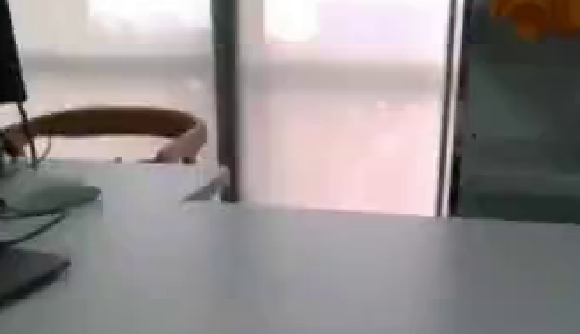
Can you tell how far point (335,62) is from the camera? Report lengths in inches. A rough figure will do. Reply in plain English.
From the lens, point (335,62) is about 71 in away.
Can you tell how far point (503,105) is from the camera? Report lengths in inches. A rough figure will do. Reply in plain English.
From the lens, point (503,105) is about 58 in away.
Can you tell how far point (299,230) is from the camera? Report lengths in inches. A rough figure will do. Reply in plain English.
From the lens, point (299,230) is about 25 in away.
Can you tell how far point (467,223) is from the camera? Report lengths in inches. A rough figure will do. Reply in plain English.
From the lens, point (467,223) is about 25 in away.
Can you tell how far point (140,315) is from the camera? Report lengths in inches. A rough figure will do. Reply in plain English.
From the lens, point (140,315) is about 17 in away.
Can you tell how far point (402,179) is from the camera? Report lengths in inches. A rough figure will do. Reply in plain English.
From the lens, point (402,179) is about 71 in away.
